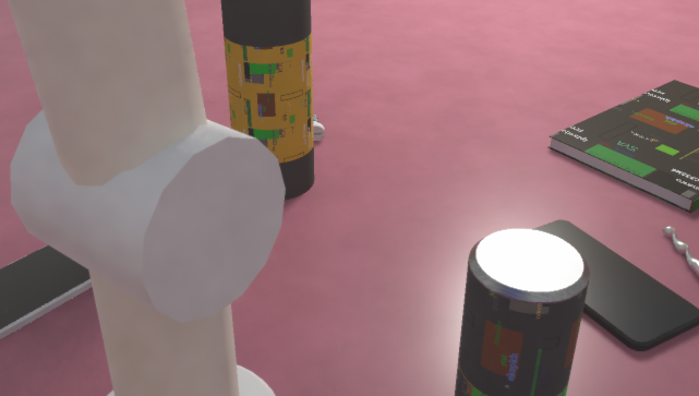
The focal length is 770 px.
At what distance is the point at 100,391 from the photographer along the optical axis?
1.670 feet

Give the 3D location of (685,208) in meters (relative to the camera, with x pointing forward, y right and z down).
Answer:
(0.701, 0.302, 0.010)

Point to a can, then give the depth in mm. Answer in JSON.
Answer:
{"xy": [518, 333], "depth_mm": 419}

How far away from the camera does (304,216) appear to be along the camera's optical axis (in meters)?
0.69

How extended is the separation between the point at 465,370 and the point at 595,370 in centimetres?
12.1

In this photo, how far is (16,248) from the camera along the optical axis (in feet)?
2.11

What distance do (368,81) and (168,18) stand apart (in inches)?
26.18

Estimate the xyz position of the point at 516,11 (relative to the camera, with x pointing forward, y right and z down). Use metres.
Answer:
(1.175, 0.255, -0.285)

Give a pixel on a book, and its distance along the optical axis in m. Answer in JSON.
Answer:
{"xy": [675, 143], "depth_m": 0.781}

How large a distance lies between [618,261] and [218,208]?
0.40 metres

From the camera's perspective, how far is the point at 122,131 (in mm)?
301

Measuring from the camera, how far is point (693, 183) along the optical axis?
0.71m

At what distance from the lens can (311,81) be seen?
0.68 m

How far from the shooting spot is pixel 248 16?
0.62m

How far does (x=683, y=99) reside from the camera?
0.87m

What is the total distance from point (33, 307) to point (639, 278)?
0.46 m

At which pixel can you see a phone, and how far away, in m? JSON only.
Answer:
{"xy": [20, 292], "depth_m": 0.581}
